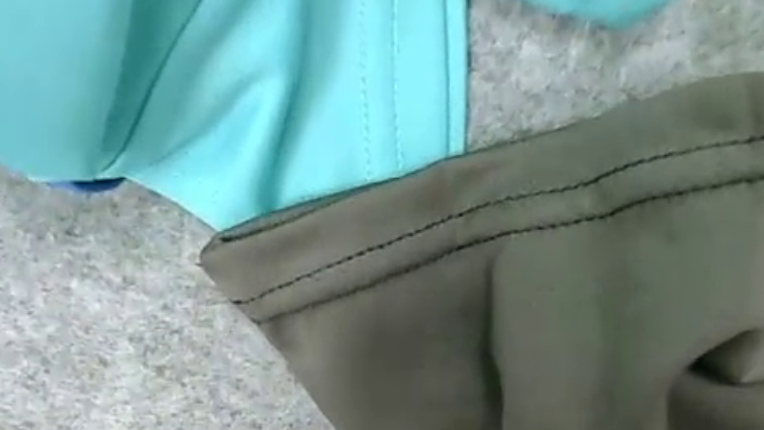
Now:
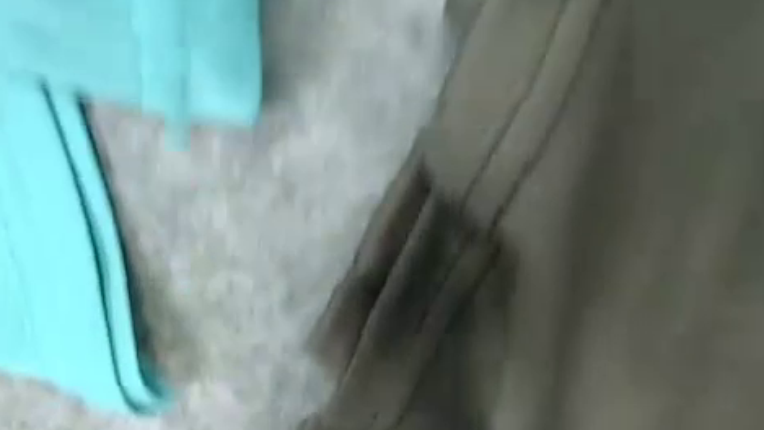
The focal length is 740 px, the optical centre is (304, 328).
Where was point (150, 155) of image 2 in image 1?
[515, 57]
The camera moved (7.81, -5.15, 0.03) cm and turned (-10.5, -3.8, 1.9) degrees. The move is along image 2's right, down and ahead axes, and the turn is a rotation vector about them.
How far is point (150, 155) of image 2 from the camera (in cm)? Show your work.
Same point in image 1: (515, 57)
Lens distortion: small
With the camera's turn undone = (515, 57) rotated by (10.5, 3.8, -1.9) degrees = (579, -127)
Disparity in x = 579 - 150 = 429 px
Pixels from centre = 579 - 304 = 275 px
Depth = (focal length · move right - pixels from centre · move ahead) / disparity = (740 · 7.81 - 275 · 0.03) / 429 = (5779.4 - 8.25) / 429 = 5771.15 / 429 = 13.5 cm
